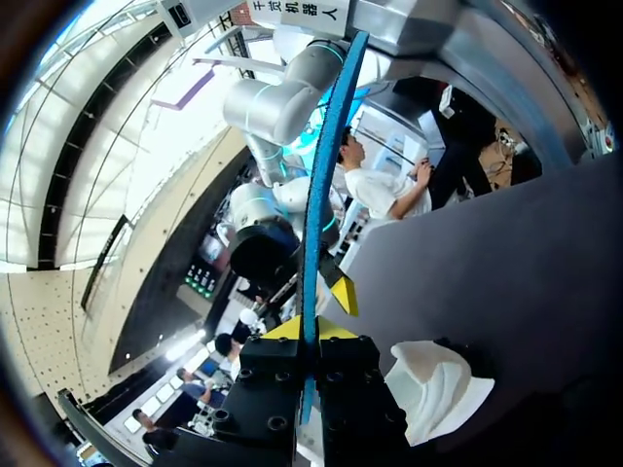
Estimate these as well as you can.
I want to know how far the spot at pixel x=185, y=126 is from the camera. Measure in cm. Round it. Tell me briefly.
444cm from the camera.
Give the depth of the spot at pixel x=236, y=200 relative to the camera. Measure in cm. Round it. Answer in a sentence.
I'd say 41cm.
In this photo, does the spot at pixel x=367, y=348 lie less than 10cm from the point the shot was taken from?
yep
